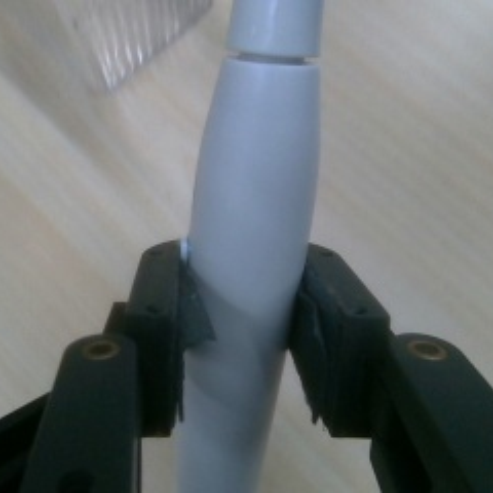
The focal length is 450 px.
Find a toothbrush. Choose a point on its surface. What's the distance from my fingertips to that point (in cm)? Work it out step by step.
Where the fingertips would meet: at (229, 272), depth ≈ 11.2 cm
Toothbrush: at (253, 198), depth ≈ 8.1 cm
Ahead = object depth - fingertip depth = 8.1 - 11.2 = -3.1 cm
Right of the fingertips ≈ 0.2 cm
Down from the fingertips ≈ -1.5 cm
Straight-line distance = √(ahead² + right² + down²) = √((-3.1)² + 0.2² + (-1.5)²) = 3.4 cm
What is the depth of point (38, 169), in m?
0.207
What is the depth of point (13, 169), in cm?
20.8
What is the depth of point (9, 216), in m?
0.204
